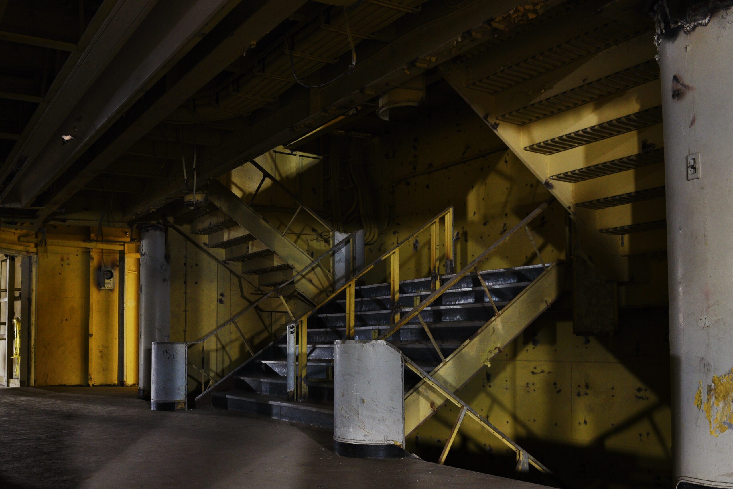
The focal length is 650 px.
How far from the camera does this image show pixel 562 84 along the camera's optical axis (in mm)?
4824

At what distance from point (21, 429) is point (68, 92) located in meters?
3.36

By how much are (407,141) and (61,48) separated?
19.9 ft

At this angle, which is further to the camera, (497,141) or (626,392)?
(497,141)

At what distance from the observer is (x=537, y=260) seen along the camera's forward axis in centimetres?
757

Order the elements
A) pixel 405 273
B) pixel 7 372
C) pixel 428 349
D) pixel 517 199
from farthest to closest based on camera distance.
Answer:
pixel 7 372 > pixel 405 273 > pixel 517 199 > pixel 428 349

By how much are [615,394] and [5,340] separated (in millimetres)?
11208

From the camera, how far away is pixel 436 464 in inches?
173

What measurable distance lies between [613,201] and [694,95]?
1.98 m

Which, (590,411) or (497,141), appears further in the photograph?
(497,141)

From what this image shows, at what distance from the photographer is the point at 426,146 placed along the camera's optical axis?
938 centimetres

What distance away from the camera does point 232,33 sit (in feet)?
13.3

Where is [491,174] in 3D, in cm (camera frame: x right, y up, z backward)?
(157, 88, -823)

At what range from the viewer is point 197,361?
9.94 metres

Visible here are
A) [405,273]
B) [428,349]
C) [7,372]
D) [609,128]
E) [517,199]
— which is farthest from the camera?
[7,372]

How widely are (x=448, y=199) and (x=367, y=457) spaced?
5.01 m

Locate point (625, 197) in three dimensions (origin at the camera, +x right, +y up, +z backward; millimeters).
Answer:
(2040, 373, -5160)

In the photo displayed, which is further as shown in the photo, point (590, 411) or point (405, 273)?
point (405, 273)

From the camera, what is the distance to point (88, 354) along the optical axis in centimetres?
1235

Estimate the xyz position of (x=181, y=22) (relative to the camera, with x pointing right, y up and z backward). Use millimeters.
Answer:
(-1103, 1324, -3893)

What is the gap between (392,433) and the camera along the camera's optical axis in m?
4.52

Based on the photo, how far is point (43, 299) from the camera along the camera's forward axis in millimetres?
12016

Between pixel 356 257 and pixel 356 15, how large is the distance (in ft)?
18.3
